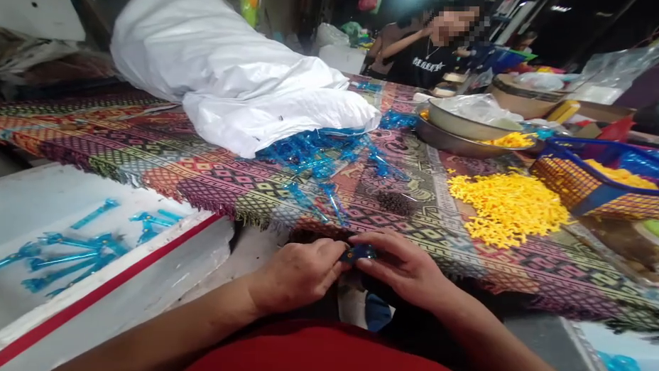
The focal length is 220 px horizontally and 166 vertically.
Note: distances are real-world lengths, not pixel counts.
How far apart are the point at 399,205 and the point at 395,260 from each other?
0.669ft

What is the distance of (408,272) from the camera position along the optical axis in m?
0.26

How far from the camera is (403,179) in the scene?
1.774 feet

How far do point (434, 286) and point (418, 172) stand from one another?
0.40m

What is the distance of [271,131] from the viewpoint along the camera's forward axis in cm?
46.5

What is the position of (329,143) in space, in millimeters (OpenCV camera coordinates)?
(-3, -149, 582)

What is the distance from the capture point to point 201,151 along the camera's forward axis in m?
0.47

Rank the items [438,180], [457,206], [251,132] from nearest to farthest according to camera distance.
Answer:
[251,132] → [457,206] → [438,180]

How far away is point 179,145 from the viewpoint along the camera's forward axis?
47.5 cm

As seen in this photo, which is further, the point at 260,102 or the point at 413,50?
the point at 413,50

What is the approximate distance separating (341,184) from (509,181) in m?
0.43

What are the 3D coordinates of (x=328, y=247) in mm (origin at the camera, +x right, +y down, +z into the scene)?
(-3, 91, 260)

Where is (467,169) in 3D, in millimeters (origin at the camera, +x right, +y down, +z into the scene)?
(374, -60, 645)

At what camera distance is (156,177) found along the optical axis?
15.17 inches

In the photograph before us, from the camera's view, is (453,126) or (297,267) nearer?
(297,267)

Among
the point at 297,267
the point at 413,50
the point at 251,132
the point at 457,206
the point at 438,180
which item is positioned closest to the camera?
the point at 297,267

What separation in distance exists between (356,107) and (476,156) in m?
0.40

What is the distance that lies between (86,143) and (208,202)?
12.84 inches

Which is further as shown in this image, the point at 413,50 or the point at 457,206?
the point at 413,50

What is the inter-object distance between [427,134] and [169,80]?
26.84 inches

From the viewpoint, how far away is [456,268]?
1.245 feet

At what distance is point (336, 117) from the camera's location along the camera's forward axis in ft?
1.80

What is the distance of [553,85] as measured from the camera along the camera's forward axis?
1.03 m
